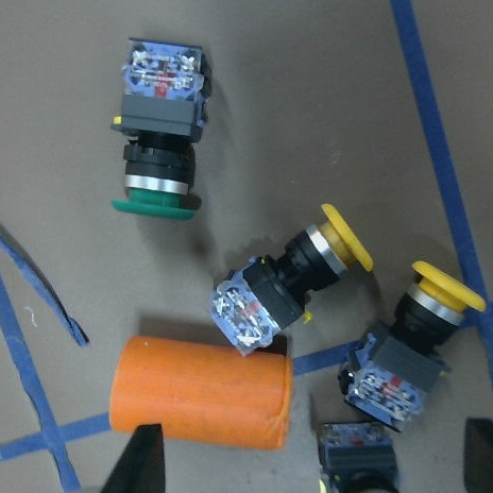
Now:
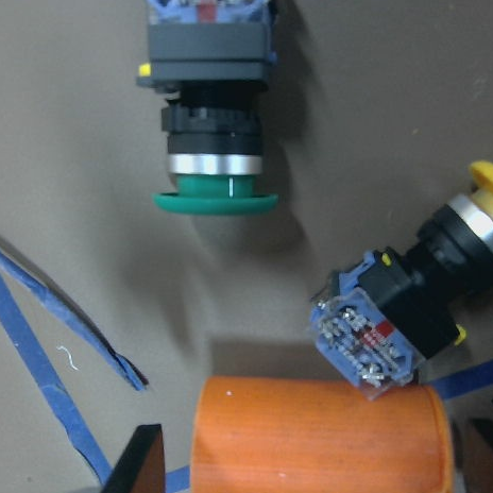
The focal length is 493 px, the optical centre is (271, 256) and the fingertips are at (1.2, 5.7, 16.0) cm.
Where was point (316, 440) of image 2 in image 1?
[201, 377]
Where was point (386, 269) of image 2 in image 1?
[261, 266]
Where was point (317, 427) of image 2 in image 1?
[203, 369]
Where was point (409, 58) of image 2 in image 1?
[292, 135]
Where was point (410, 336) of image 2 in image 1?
[272, 312]
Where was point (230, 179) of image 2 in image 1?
[164, 194]
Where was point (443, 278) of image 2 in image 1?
[296, 276]
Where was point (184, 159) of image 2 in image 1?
[135, 178]
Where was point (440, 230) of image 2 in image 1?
[297, 245]
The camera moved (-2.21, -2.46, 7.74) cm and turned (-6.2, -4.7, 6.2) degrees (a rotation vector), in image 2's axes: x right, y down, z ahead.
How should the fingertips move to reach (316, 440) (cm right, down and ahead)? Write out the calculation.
Same point in image 1: (201, 377)
Lens distortion: small
With the camera's turn undone = (201, 377) rotated by (6.2, 4.7, -6.2) degrees = (253, 326)
Parallax in y = 326 - 440 = -114 px
Pixels from centre = 326 - 256 = 70 px
Depth = (focal length * move down - pixels from centre * move ahead) / parallax = (493 * (-2.46) - 70 * 7.74) / (-114) = (-1212.78 - 541.8) / (-114) = -1754.58 / (-114) = 15.4 cm
Right of the camera = (x - centre x) * depth / focal length = (316 - 271) * 15.4 / 493 = 1.4 cm
Down from the camera = (y - centre y) * depth / focal length = (440 - 256) * 15.4 / 493 = 5.7 cm
Offset = (right, down, depth) - fingertips = (1.4, 5.7, 15.4) - (1.2, 5.7, 16.0) = (0.2, 0.0, -0.6) cm
Between the fingers? yes
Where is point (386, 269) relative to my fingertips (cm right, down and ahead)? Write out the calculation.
Same point in image 1: (261, 266)
Lens distortion: small
With the camera's turn undone = (261, 266) rotated by (6.2, 4.7, -6.2) degrees = (300, 211)
Parallax in x = 300 - 386 = -86 px
Pixels from centre = 300 - 271 = 29 px
Depth = (focal length * move right - pixels from centre * move ahead) / parallax = (493 * (-2.21) - 29 * 7.74) / (-86) = (-1089.53 - 224.46) / (-86) = -1313.99 / (-86) = 15.3 cm
Right of the camera = (x - centre x) * depth / focal length = (386 - 271) * 15.3 / 493 = 3.6 cm
Down from the camera = (y - centre y) * depth / focal length = (269 - 256) * 15.3 / 493 = 0.4 cm
Offset = (right, down, depth) - fingertips = (3.6, 0.4, 15.3) - (1.2, 5.7, 16.0) = (2.4, -5.3, -0.7) cm
Between the fingers? no
